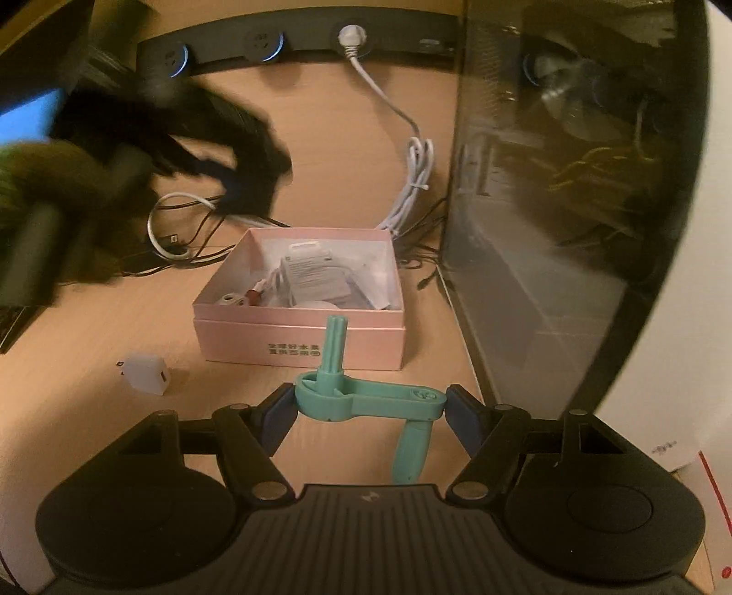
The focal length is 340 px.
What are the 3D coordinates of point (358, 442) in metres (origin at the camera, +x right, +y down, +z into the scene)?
(-0.008, 0.107, 0.259)

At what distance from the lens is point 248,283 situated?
42.5cm

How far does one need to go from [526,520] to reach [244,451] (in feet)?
0.196

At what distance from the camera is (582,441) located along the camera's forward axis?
73 mm

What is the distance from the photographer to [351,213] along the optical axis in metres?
0.518

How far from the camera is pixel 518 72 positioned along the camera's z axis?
214mm

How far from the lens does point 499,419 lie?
8.9 centimetres

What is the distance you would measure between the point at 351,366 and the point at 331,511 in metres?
0.274

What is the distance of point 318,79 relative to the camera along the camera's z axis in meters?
0.404

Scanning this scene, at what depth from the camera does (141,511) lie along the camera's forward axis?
0.042 meters

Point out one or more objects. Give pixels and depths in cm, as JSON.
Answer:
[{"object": "box", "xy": [301, 333], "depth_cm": 30.0}, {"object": "white charger", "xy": [146, 373], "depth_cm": 26.2}, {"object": "desk", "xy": [137, 330], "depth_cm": 35.4}, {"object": "teal crank", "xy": [366, 398], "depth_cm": 11.7}]

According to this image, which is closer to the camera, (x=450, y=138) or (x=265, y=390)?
(x=265, y=390)

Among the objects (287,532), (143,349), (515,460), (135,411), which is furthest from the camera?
(143,349)

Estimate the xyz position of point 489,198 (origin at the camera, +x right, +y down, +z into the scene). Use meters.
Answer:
(0.115, -0.105, 0.300)

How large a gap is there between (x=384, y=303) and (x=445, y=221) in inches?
5.64

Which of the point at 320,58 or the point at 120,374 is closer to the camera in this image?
the point at 120,374

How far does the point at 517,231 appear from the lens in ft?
0.790

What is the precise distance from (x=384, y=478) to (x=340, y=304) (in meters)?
0.217
